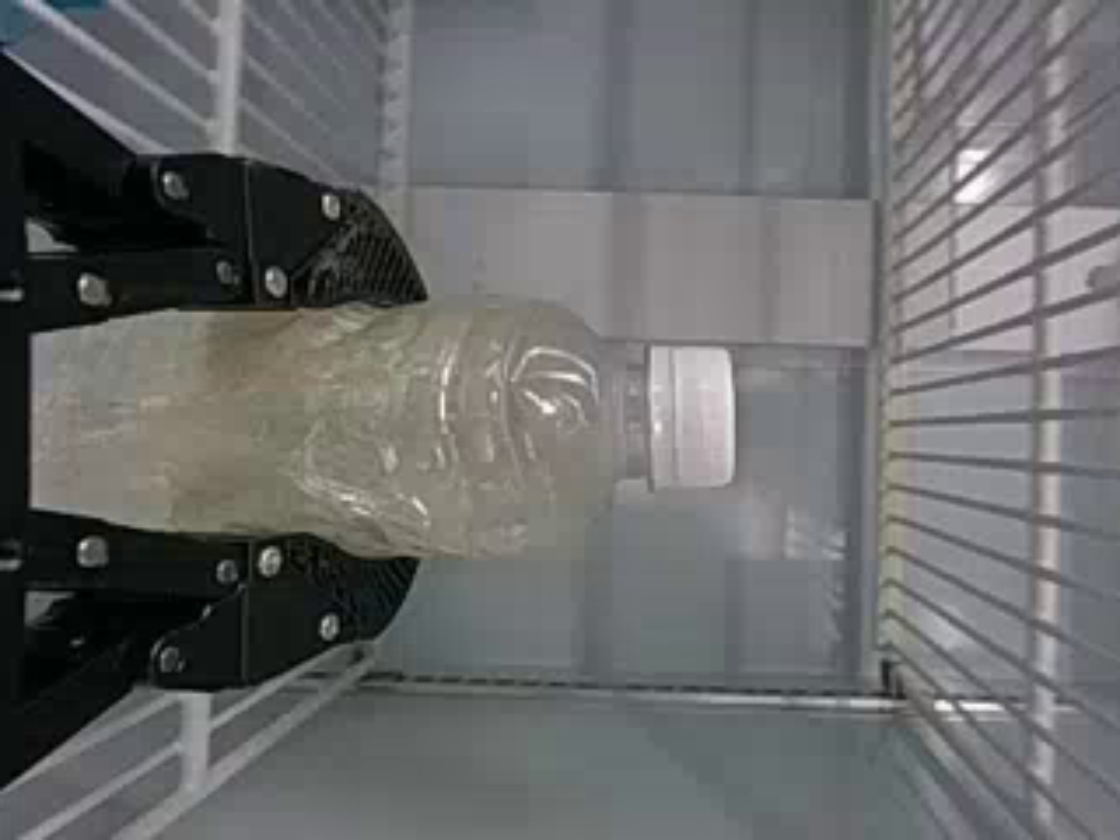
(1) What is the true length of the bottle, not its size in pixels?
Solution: Measured along its longest side, the bottle is about 4.4 inches.
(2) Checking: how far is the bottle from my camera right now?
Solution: From the lens, the bottle is about 5.4 inches away.
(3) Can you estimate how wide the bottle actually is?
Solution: To fit around the bottle, the fingers should spread 1.9 inches.
